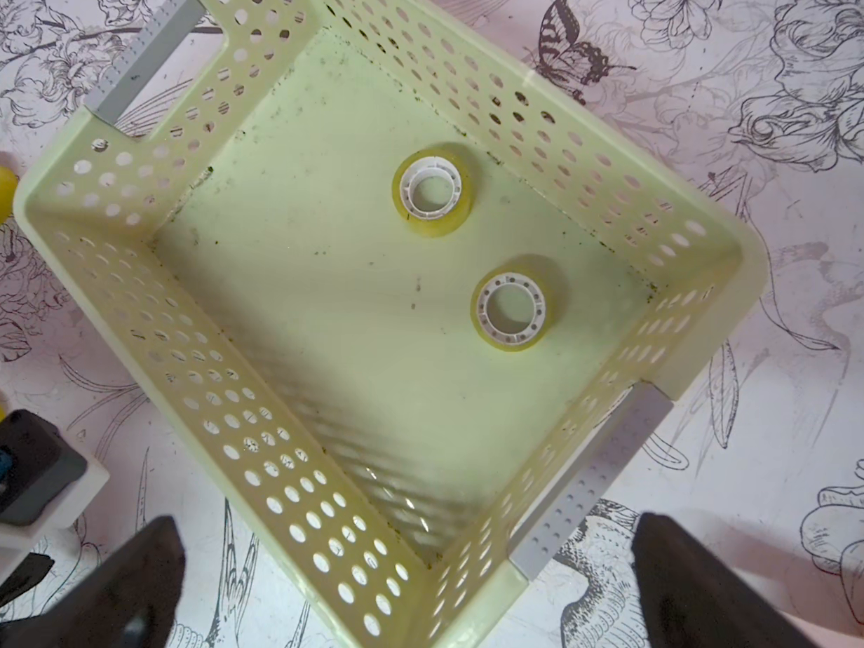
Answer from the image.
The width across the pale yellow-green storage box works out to 8.2 inches.
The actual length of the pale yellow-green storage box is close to 11.7 inches.
